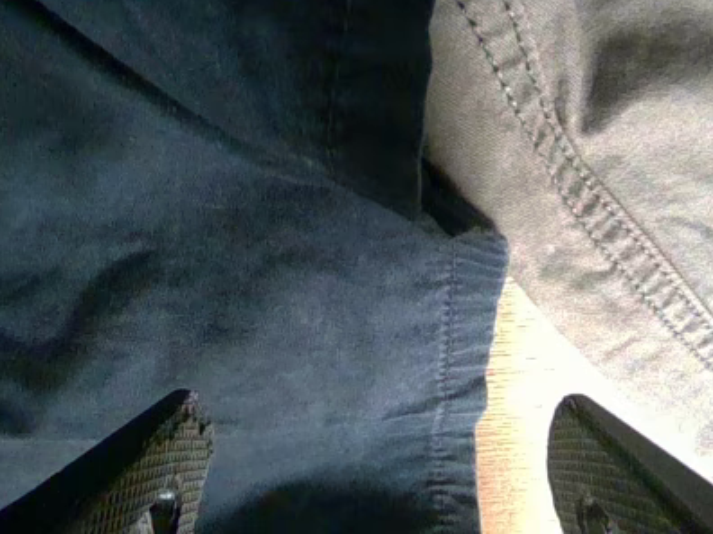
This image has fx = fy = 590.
Q: For the shorts at [76, 157], give the up-or-down offset from the gripper's boresight in the wrist image. Tell me briefly.
A: Move 2.7 centimetres up.
Q: Give me the in-plane correction for aiming the gripper at the grey garment at [706, 121]. Tell me briefly.
A: Move 6.2 centimetres right and 4.0 centimetres up.
Q: Is the target, the shorts at [76, 157], left or right of where the fingers are? Tell me briefly.
A: Easy: left.
Q: In the approach direction, what's the distance between the fingertips and the grey garment at [706, 121]? Tell me briefly.
A: 3.5 centimetres ahead.
Q: Find the depth of the shorts at [76, 157]. Tell me briefly.
A: About 13.1 centimetres.
